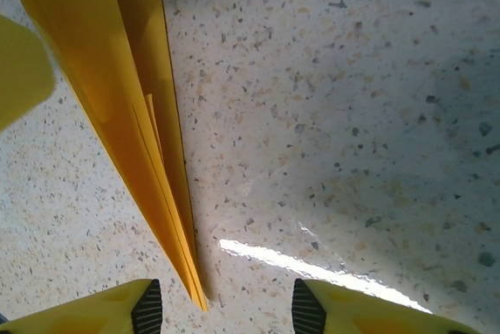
left/right shift for the orange-yellow paper plane @ [99, 17]: left 0.057 meters
Image vertical correction to aim the jaws at the orange-yellow paper plane @ [99, 17]: up
fingertip plane to the orange-yellow paper plane @ [99, 17]: 0.098 meters
